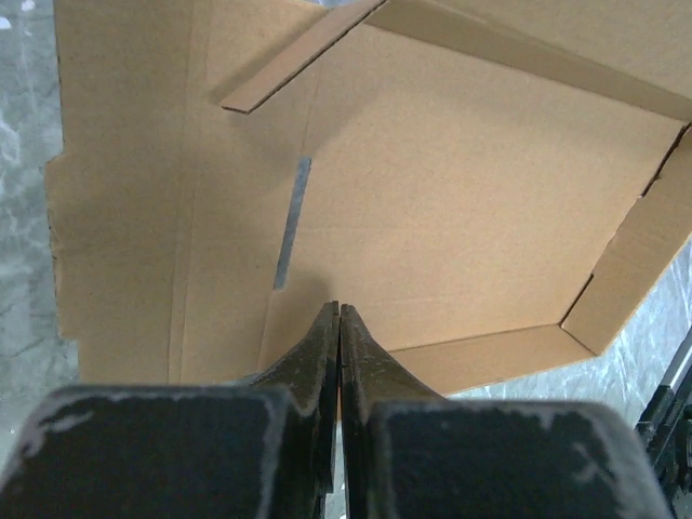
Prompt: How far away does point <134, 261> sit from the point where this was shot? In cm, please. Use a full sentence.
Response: From the viewpoint of this photo, point <134, 261> is 11.4 cm away.

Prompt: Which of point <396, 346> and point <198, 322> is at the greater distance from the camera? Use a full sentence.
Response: Between point <396, 346> and point <198, 322>, the more distant from the lens is point <396, 346>.

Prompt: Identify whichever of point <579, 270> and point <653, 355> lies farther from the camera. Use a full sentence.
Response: Seen from the camera, of point <579, 270> and point <653, 355> the further one is point <653, 355>.

